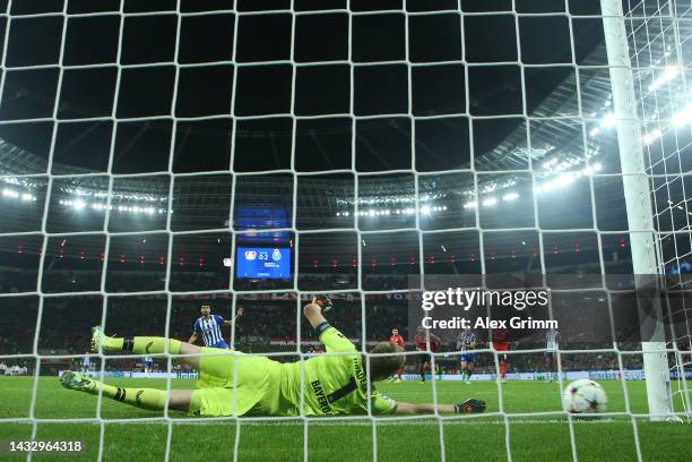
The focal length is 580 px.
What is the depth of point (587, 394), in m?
4.480
